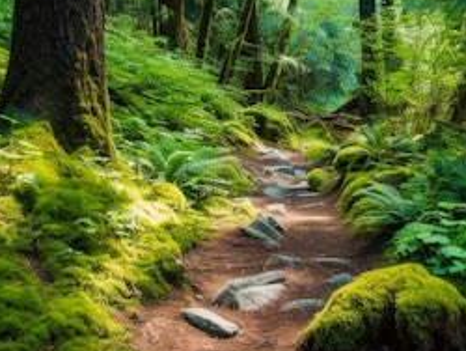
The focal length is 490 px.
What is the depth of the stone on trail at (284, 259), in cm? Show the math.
Edges: (267, 260), (301, 260)
Real span ~ 35.0 cm
Apparent span = 301 - 267 = 34 px
Depth = focal length * real span / apparent span = 490 * 35.0 / 34 = 504.4 cm
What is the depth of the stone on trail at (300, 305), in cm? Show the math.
Edges: (281, 305), (324, 303)
Real span ~ 35.4 cm
Apparent span = sqrt((324 - 281)**2 + (305 - 303)**2) = 43 px
Depth = focal length * real span / apparent span = 490 * 35.4 / 43 = 403.4 cm
